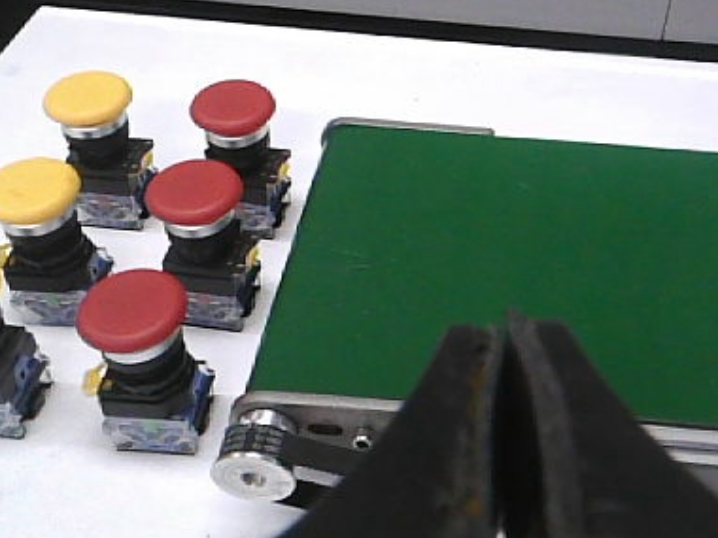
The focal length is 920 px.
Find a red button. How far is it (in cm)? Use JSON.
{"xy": [133, 308], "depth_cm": 33.8}
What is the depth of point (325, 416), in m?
0.32
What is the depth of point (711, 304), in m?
0.36
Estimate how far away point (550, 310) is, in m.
0.35
